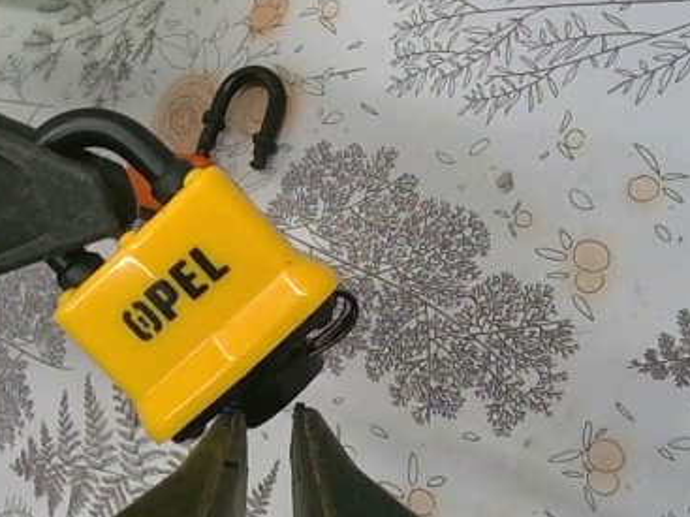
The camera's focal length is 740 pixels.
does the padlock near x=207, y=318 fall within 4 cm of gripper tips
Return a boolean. true
